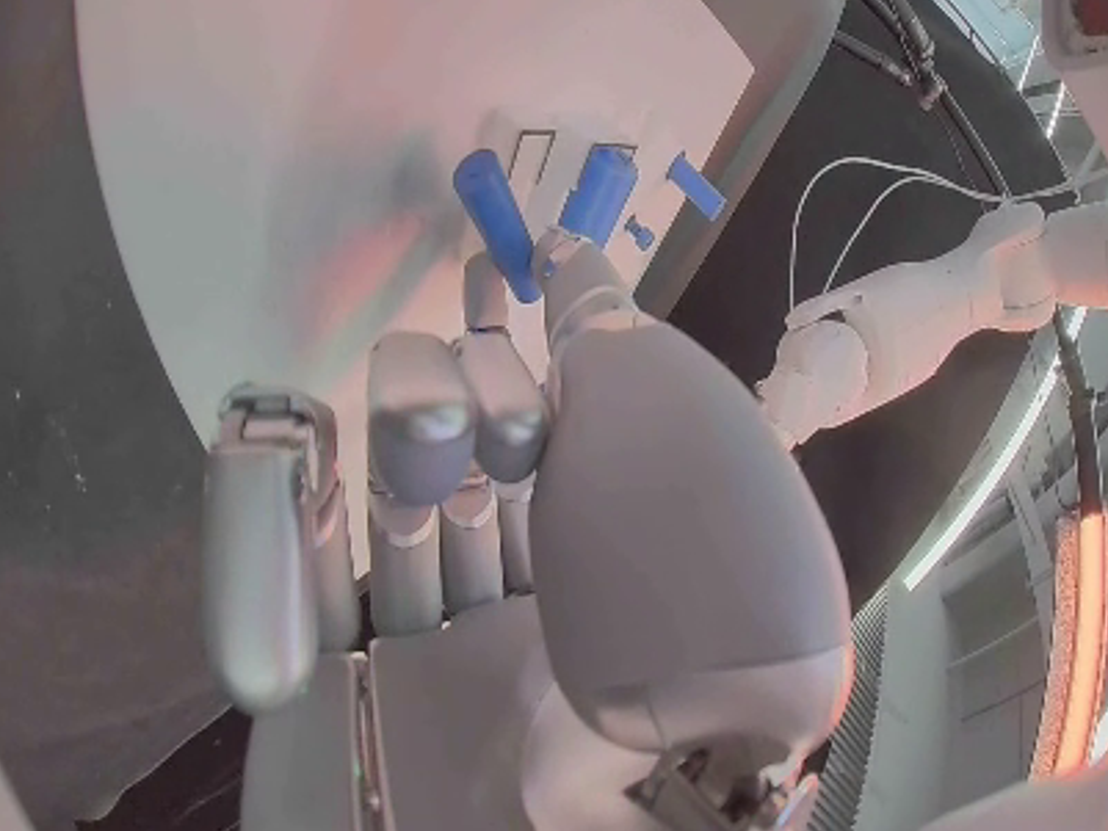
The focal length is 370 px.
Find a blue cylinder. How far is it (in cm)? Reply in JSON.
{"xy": [595, 205], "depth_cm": 14.9}
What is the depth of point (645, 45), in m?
0.144
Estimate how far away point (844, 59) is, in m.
0.467
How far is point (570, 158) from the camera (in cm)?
13.8
